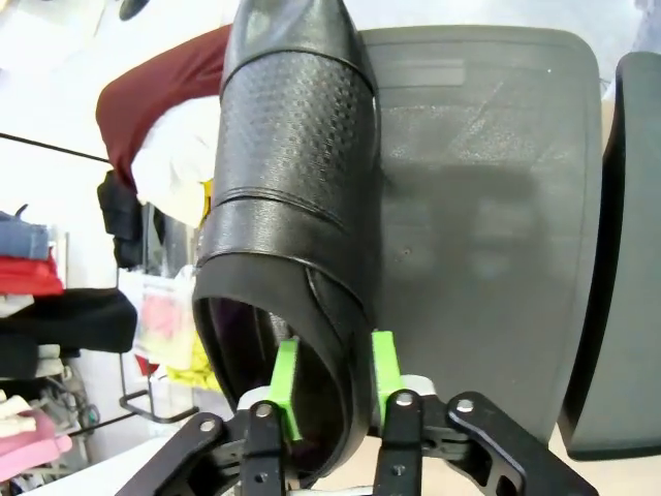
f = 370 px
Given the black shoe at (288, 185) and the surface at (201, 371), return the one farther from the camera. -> The surface at (201, 371) is the farther one.
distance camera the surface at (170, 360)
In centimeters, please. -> That's 131.2 centimeters.
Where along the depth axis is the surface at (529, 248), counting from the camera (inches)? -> It's 7.1 inches away.
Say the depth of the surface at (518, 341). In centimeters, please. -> Roughly 19.3 centimeters.
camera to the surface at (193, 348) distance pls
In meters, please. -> Roughly 1.293 meters from the viewpoint.
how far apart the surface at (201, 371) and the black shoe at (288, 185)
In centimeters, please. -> 132.0 centimeters or so.
